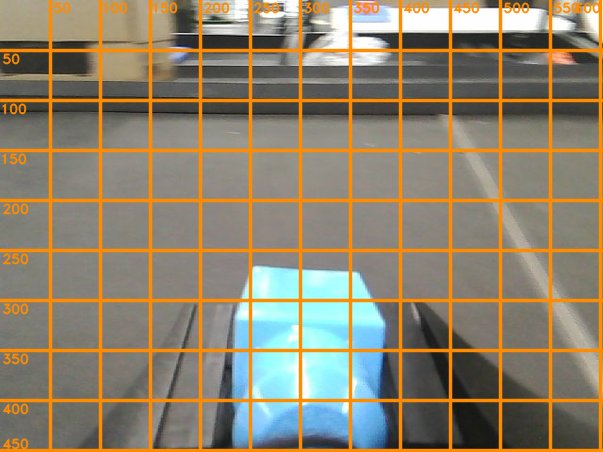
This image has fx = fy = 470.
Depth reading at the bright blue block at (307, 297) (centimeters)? 10.2 centimeters
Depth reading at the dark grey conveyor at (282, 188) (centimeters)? 82.1 centimeters
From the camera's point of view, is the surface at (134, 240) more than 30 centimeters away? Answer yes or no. yes
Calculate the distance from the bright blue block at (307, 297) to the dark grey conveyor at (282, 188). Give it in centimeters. 72.3 centimeters
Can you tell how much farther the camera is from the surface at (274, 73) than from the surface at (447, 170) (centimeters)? 39.9 centimeters
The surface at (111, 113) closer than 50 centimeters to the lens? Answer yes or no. no
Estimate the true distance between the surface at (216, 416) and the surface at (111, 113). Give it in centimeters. 115.8 centimeters
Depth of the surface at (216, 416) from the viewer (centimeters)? 7.9 centimeters
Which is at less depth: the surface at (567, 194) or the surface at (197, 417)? the surface at (197, 417)
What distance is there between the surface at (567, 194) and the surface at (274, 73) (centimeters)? 78.6 centimeters
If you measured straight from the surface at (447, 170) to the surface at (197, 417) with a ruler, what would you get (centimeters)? 85.0 centimeters
